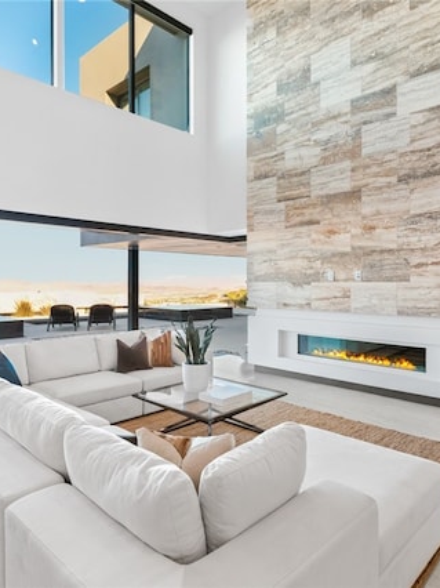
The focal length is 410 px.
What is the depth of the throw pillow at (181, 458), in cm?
145.5
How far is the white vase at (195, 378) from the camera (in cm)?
334.2
